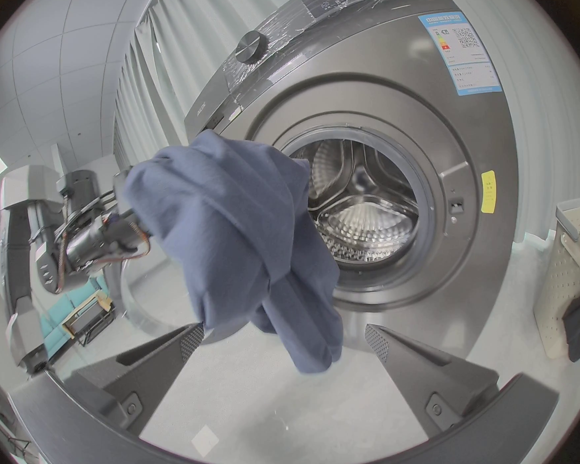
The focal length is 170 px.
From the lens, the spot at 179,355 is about 6 cm away.
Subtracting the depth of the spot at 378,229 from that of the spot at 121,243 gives -41 cm.
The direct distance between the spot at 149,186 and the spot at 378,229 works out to 60 cm.
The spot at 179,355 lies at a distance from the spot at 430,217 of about 30 cm.
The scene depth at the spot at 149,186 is 9 cm.
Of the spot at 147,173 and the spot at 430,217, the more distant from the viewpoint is the spot at 430,217.
